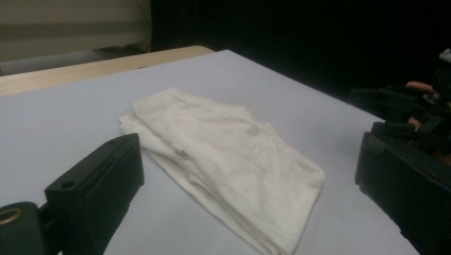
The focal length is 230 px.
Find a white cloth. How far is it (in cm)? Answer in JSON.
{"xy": [222, 153], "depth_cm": 27.7}
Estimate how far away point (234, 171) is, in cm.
26.1
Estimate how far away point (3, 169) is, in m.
0.223
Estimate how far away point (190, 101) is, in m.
0.348
